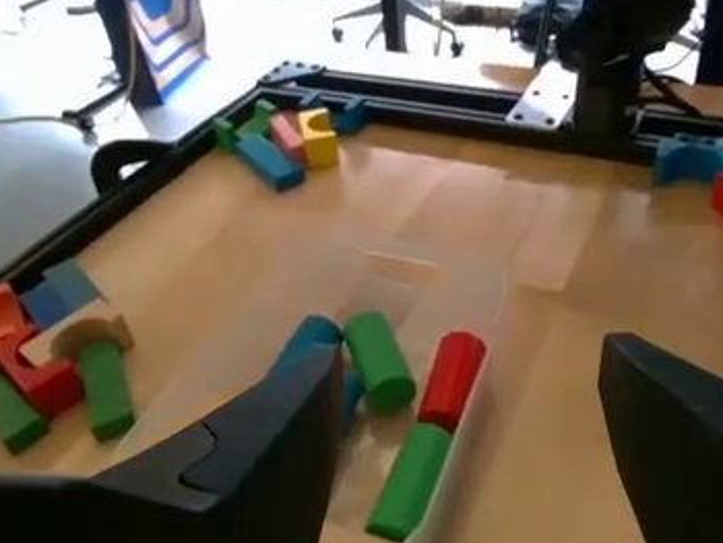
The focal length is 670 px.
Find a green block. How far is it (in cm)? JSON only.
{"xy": [418, 465], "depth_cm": 33.1}
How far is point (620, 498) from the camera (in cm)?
34.4
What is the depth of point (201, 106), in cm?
288.6
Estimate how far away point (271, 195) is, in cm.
60.5
